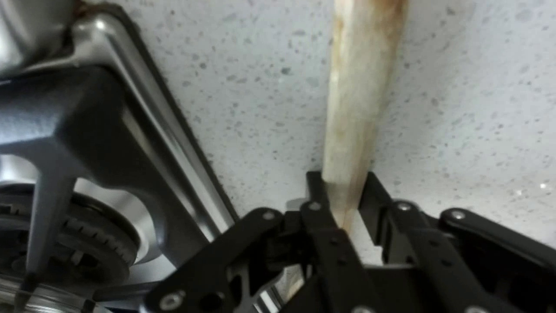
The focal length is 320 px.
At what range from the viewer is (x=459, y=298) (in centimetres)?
7.2

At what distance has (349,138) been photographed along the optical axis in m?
0.13

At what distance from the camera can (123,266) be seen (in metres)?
0.25

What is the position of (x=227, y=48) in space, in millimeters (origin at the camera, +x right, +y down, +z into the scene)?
(-20, -42, 123)

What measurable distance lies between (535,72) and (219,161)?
0.14m

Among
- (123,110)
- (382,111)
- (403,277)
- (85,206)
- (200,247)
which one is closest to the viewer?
(403,277)

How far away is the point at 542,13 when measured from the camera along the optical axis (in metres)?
0.11

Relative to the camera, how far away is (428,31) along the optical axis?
11.5 cm

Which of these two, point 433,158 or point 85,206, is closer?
point 433,158

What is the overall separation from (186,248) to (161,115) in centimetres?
7.3

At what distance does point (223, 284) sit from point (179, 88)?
8.5cm

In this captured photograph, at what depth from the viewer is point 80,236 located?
218 millimetres

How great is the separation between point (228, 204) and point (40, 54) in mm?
120

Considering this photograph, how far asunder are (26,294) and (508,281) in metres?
0.23

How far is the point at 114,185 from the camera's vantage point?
12.2 cm

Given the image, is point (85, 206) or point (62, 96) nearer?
point (62, 96)

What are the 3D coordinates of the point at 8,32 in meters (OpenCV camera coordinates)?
(-0.079, -0.036, 0.092)

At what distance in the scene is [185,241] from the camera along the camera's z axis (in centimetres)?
16.4

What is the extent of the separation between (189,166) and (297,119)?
0.06 metres

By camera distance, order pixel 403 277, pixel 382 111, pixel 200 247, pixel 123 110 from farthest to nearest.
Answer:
pixel 200 247, pixel 382 111, pixel 123 110, pixel 403 277

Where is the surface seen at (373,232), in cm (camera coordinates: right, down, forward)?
(4.1, 3.3, 14.0)

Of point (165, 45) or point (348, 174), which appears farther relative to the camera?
point (348, 174)

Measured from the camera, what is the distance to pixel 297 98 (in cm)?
13.8
